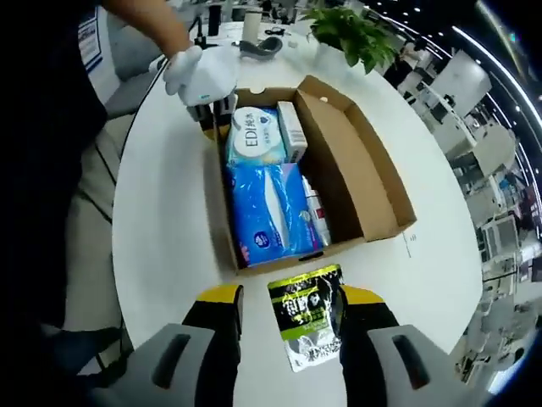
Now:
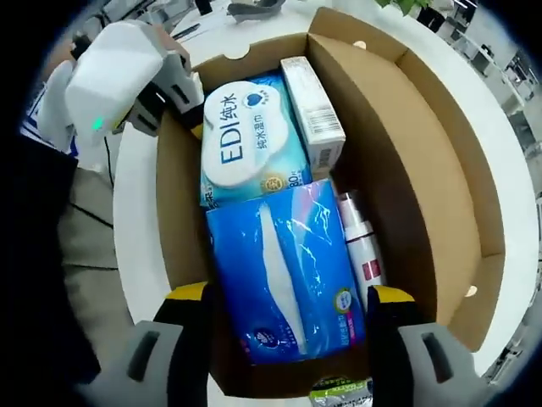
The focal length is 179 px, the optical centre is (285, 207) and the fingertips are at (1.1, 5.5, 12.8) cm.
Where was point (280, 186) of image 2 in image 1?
[273, 163]
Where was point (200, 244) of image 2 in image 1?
[222, 184]
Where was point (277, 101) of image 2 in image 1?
[275, 123]
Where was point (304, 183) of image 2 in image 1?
[284, 165]
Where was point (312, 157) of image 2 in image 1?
[289, 153]
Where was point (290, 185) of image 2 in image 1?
[278, 163]
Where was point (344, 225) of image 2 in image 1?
[304, 189]
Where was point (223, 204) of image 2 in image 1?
[242, 166]
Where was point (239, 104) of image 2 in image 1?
[255, 120]
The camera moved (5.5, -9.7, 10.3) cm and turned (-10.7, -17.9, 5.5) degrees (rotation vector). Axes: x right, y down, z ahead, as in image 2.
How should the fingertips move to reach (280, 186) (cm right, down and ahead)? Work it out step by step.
Same point in image 1: (273, 163)
Lens distortion: small
With the camera's turn undone = (273, 163) rotated by (10.7, 17.9, -5.5) degrees = (325, 122)
Parallax in y = 122 - 186 = -64 px
Pixels from centre = 122 - 207 = -85 px
Depth = (focal length * move down - pixels from centre * move ahead) / parallax = (179 * (-9.7) - (-85) * 10.3) / (-64) = (-1736.3 - (-875.5)) / (-64) = -860.8 / (-64) = 13.4 cm
Right of the camera = (x - centre x) * depth / focal length = (280 - 285) * 13.4 / 179 = -0.4 cm
Down from the camera = (y - centre y) * depth / focal length = (186 - 207) * 13.4 / 179 = -1.6 cm
From the fingertips = (right, down, depth) - fingertips = (-0.4, -1.6, 13.4) - (1.1, 5.5, 12.8) = (-1.5, -7.1, 0.6) cm
Between the fingers? no
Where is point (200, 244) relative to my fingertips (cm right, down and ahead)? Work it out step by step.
Same point in image 1: (222, 184)
Lens distortion: small
With the camera's turn undone = (222, 184) rotated by (10.7, 17.9, -5.5) degrees = (276, 155)
Parallax in y = 155 - 244 = -89 px
Pixels from centre = 155 - 207 = -52 px
Depth = (focal length * move down - pixels from centre * move ahead) / parallax = (179 * (-9.7) - (-52) * 10.3) / (-89) = (-1736.3 - (-535.6)) / (-89) = -1200.7 / (-89) = 13.5 cm
Right of the camera: about -7.1 cm
Down from the camera: about 3.1 cm
From the fingertips = (right, down, depth) - fingertips = (-7.1, 3.1, 13.5) - (1.1, 5.5, 12.8) = (-8.2, -2.4, 0.7) cm
Between the fingers? no
